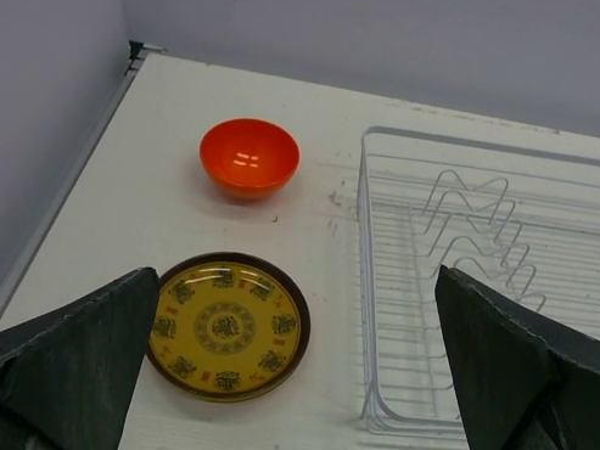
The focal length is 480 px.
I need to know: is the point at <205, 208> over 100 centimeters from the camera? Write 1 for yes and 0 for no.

0

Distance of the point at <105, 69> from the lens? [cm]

68 centimeters.

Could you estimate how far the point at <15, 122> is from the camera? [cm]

49 centimeters.

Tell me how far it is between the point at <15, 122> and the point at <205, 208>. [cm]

21 centimeters.

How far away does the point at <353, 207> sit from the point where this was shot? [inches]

23 inches.

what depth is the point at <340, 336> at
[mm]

474 millimeters.

